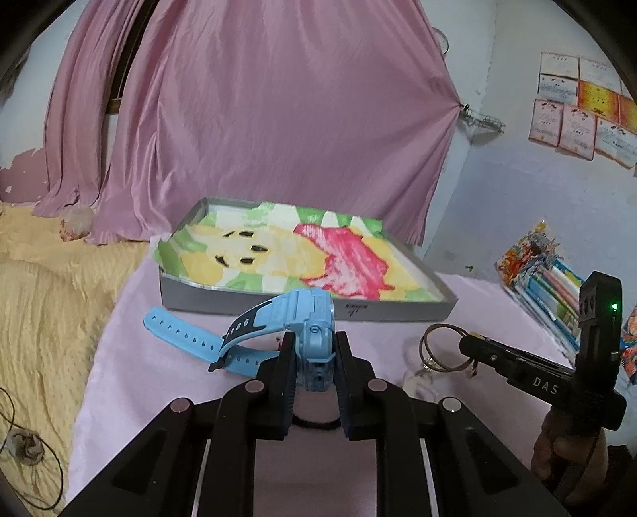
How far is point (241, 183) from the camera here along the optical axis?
89.8 centimetres

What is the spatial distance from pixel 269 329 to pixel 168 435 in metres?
0.065

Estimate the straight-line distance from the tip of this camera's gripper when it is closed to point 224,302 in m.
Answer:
0.102

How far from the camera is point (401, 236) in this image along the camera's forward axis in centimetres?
127.8

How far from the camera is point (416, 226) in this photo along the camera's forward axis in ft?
4.144

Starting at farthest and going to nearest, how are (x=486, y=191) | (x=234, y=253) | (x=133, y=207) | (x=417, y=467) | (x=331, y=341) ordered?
(x=486, y=191), (x=133, y=207), (x=234, y=253), (x=331, y=341), (x=417, y=467)

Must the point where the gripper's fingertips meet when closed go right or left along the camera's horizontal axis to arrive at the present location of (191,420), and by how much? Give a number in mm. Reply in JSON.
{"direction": "left", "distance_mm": 37}

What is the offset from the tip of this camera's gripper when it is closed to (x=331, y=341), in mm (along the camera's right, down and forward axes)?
(7, -7, -28)

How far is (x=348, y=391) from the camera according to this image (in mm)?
72

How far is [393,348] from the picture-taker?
0.234m

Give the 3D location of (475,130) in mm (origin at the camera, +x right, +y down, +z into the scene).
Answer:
(995, -913, 1070)

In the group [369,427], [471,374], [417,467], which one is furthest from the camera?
[471,374]

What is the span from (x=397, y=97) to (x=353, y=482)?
1268mm

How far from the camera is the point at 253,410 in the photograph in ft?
0.217

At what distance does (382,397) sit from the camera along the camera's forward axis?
0.067 meters

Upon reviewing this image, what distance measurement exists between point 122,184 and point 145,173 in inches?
7.15

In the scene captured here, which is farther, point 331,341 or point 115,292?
point 115,292

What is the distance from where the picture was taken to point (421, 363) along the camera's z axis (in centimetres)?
22.6

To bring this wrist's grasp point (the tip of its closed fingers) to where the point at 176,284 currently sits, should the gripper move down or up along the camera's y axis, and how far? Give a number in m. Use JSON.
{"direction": "up", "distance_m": 0.029}

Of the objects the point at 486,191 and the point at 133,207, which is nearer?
the point at 133,207

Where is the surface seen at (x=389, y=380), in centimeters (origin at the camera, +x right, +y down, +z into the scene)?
(6.7, 9.2, 19.7)

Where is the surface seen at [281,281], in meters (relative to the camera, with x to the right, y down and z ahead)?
(-0.038, 0.005, 0.274)

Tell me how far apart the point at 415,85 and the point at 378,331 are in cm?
120.1

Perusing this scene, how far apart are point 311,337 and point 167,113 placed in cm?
99.5

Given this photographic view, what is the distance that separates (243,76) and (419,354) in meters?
1.045

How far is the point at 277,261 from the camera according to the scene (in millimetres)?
309

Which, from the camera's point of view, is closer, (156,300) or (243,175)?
(156,300)
